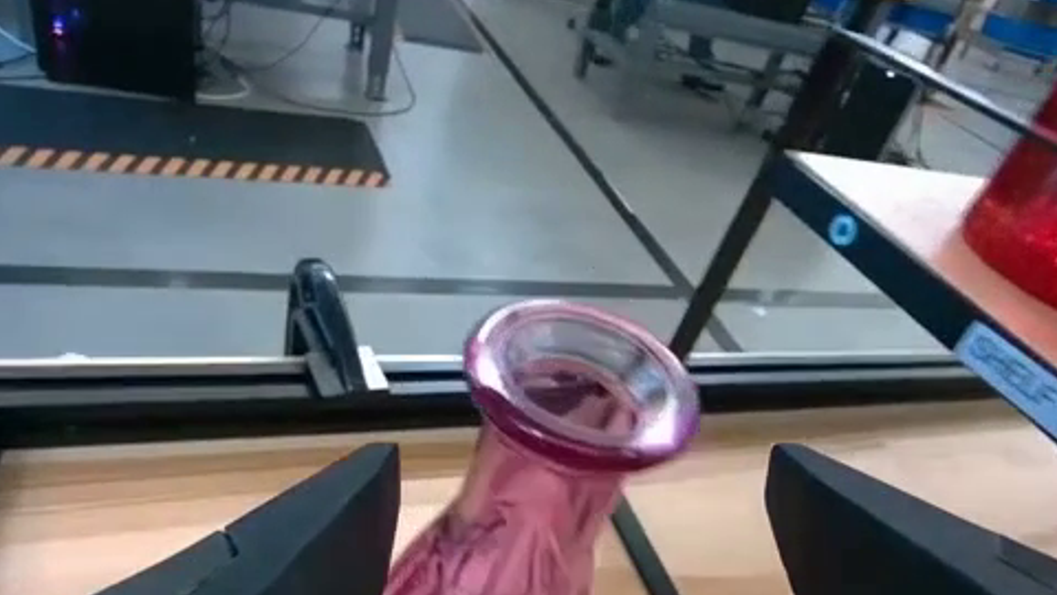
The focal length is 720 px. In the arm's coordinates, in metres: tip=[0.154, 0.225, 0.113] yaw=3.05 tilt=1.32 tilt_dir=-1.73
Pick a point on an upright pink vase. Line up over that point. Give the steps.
Upright pink vase: at (514, 545)
Where the gripper would land: (594, 476)
Error right in the image ≈ -0.010 m
Error up in the image ≈ -0.009 m
Image right, in the arm's axes = (cos(yaw), sin(yaw)) = (cos(3.05), sin(3.05)) = (-0.996, 0.091)
Image up, in the arm's axes = (-sin(yaw), cos(yaw)) = (-0.091, -0.996)
Move = error right × image right + error up × image up = -0.010 × (-0.996, 0.091) + (-0.009) × (-0.091, -0.996) = (0.011, 0.008) m
Target = tip + move = (0.154, 0.225) + (0.011, 0.008) = (0.165, 0.233) m
Length of the move = √(0.011² + 0.008²) = 0.014 m
Lined up already (within 0.02 m)? 0.014 < 0.02, so yes
